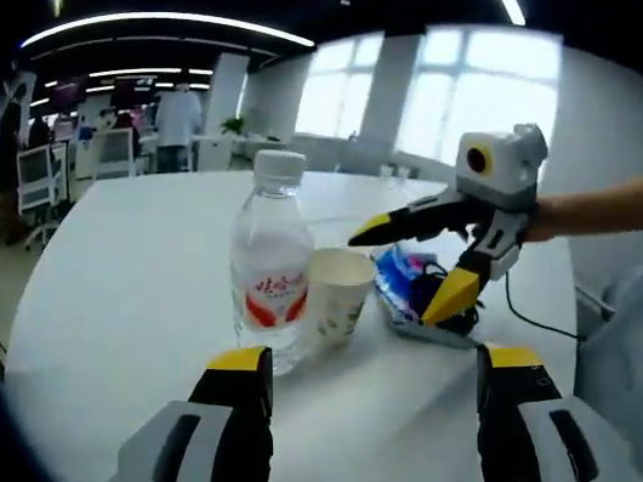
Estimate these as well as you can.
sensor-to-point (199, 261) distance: 1.2 ft.
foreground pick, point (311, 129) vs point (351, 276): Point (351, 276).
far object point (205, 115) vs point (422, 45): Point (205, 115).
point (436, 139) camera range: 8.0 ft.
